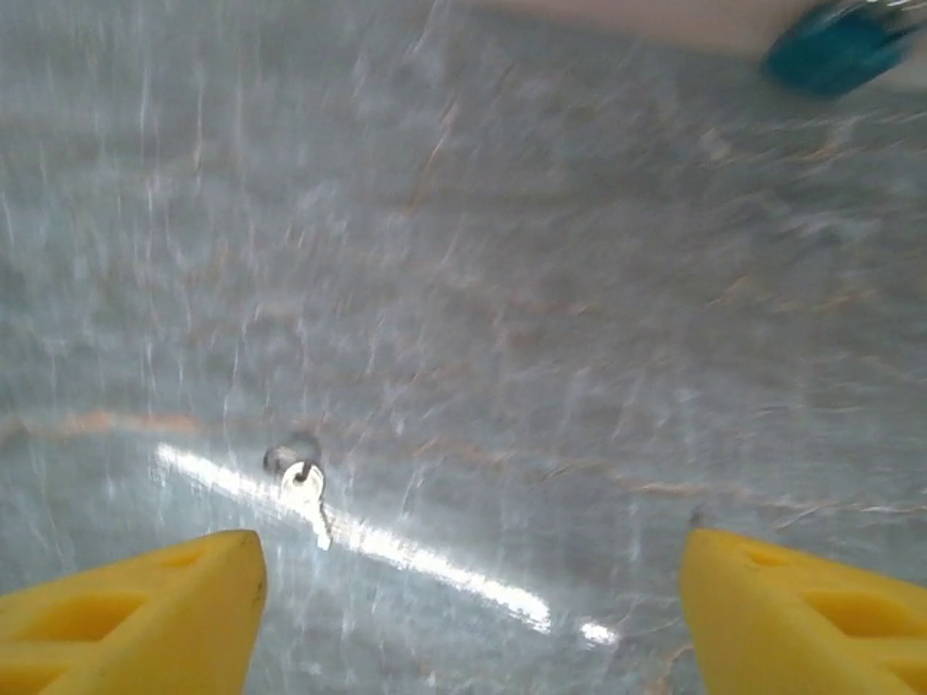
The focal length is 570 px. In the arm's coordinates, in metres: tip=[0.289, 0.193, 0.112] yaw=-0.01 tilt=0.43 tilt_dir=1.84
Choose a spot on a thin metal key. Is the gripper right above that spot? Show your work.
Thin metal key: pixel (304, 493)
Where the gripper would land: (507, 434)
Gap right in the picture ≈ -0.072 m
Gap up in the picture ≈ -0.023 m
Picture right, in the arm's axes = (cos(yaw), sin(yaw)) = (cos(-0.01), sin(-0.01)) = (1.000, -0.010)
Picture up, in the arm's axes = (-sin(yaw), cos(yaw)) = (0.010, 1.000)
Move = gap right * picture right + gap up * picture up = -0.072 * (1.000, -0.010) + (-0.023) * (0.010, 1.000) = (-0.072, -0.022) m
Goal = tip + move = (0.289, 0.193) + (-0.072, -0.022) = (0.217, 0.171) m
Distance to move = sqrt((-0.072)^2 + (-0.022)^2) = 0.075 m
Lined up (within 0.02 m)? 0.075 >= 0.02, so no
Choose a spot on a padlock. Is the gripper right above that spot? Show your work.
Padlock: pixel (842, 44)
Where the gripper would land: (507, 434)
Gap right in the picture ≈ 0.087 m
Gap up in the picture ≈ 0.110 m
Picture right, in the arm's axes = (cos(yaw), sin(yaw)) = (cos(-0.01), sin(-0.01)) = (1.000, -0.010)
Picture up, in the arm's axes = (-sin(yaw), cos(yaw)) = (0.010, 1.000)
Move = gap right * picture right + gap up * picture up = 0.087 * (1.000, -0.010) + 0.110 * (0.010, 1.000) = (0.088, 0.109) m
Goal = tip + move = (0.289, 0.193) + (0.088, 0.109) = (0.377, 0.302) m
Distance to move = sqrt(0.088^2 + 0.109^2) = 0.140 m
Lined up (within 0.02 m)? 0.140 >= 0.02, so no
